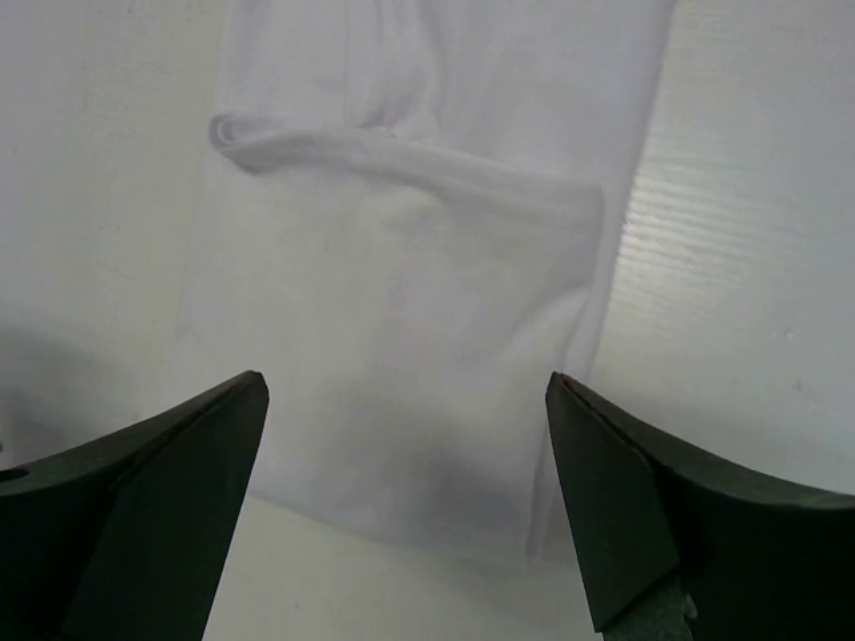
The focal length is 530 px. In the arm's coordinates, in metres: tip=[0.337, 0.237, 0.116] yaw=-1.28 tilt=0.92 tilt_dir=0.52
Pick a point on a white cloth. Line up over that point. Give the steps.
White cloth: pixel (408, 223)
Spot straight below the gripper: (478, 363)
Error right in the image ≈ -0.035 m
Error up in the image ≈ 0.068 m
Image right, in the arm's axes = (cos(yaw), sin(yaw)) = (cos(-1.28), sin(-1.28)) = (0.287, -0.958)
Image up, in the arm's axes = (-sin(yaw), cos(yaw)) = (0.958, 0.287)
Move = error right × image right + error up × image up = -0.035 × (0.287, -0.958) + 0.068 × (0.958, 0.287) = (0.055, 0.053) m
Goal = tip + move = (0.337, 0.237) + (0.055, 0.053) = (0.392, 0.290) m
Distance to move = √(0.055² + 0.053²) = 0.076 m
Already lined up (within 0.02 m)? 0.076 ≥ 0.02, so no
